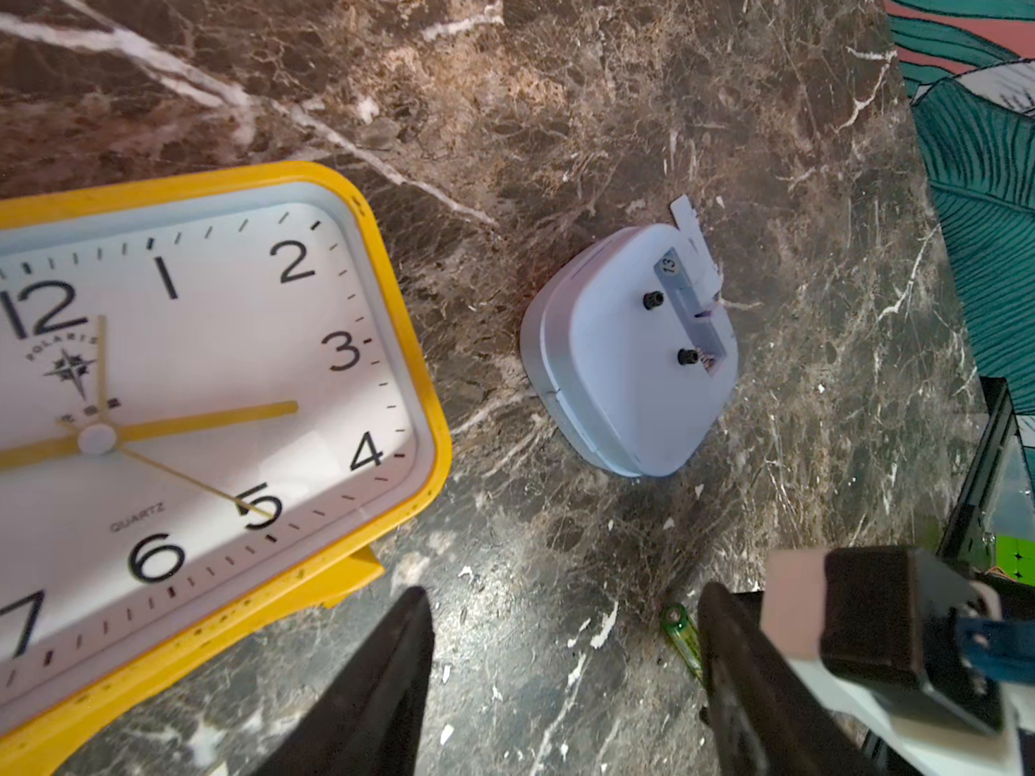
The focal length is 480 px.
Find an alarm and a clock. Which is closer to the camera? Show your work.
Alarm: at (629, 355), depth ≈ 19.3 cm
Clock: at (116, 406), depth ≈ 11.1 cm
Comparison: 11.1 < 19.3
Closer to the camera: clock
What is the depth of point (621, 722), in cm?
22.6
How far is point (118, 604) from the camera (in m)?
0.109
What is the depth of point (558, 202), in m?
0.226
